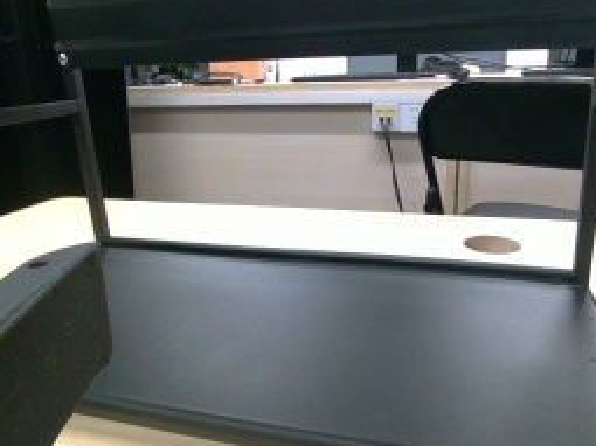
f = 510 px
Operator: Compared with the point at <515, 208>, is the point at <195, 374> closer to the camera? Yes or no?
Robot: yes
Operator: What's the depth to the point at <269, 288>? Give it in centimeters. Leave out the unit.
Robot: 33
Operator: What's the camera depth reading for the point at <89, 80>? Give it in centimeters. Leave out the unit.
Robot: 145
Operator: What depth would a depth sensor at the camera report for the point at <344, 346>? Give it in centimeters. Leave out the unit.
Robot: 26
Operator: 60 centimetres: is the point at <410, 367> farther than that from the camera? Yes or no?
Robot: no
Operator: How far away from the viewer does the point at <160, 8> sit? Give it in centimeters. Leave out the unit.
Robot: 33
